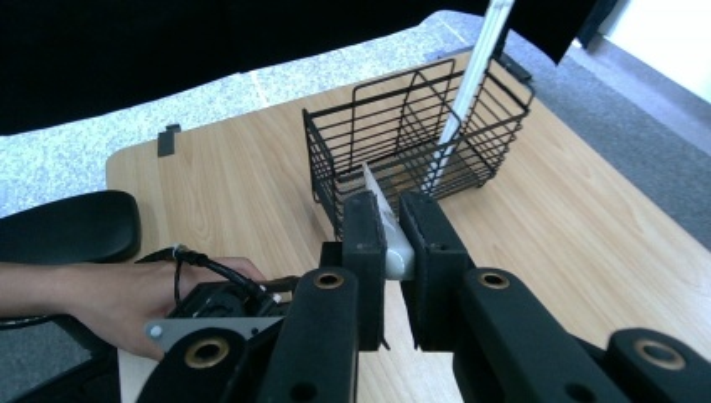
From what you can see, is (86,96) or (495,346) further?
(86,96)

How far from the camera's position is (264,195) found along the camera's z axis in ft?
1.457

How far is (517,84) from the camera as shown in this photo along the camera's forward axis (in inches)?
22.45

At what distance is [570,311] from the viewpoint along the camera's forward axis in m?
0.359

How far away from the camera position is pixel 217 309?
225 millimetres

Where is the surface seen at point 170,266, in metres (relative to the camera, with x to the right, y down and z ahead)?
(-0.147, 0.051, 0.290)

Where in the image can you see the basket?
(394, 138)

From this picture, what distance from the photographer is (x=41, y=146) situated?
4.560ft

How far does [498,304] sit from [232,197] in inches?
16.40

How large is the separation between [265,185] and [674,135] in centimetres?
164.3

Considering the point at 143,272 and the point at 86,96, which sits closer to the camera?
the point at 143,272

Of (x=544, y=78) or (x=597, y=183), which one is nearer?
(x=597, y=183)

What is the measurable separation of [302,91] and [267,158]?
1.141 meters

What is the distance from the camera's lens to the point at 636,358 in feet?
0.171

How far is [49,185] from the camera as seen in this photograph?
1.284 meters

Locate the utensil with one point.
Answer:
(381,200)

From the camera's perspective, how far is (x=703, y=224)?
114.6 cm

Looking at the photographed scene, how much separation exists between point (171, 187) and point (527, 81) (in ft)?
5.146

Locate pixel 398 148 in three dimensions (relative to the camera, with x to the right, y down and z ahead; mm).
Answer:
(58, -70, 476)
